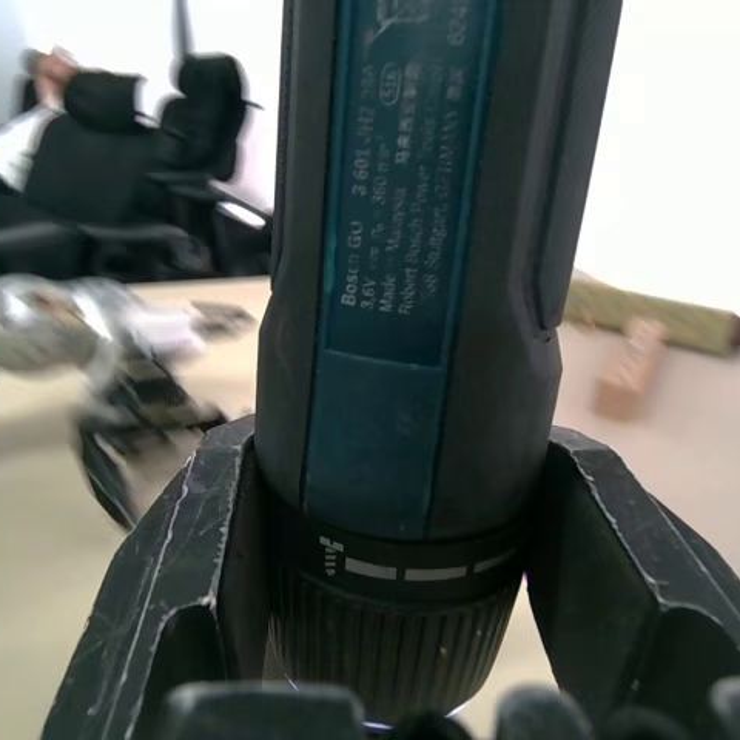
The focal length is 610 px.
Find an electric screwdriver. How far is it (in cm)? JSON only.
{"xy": [435, 153], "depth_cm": 5.7}
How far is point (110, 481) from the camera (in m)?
0.34
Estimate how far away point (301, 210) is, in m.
0.06
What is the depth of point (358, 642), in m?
0.07
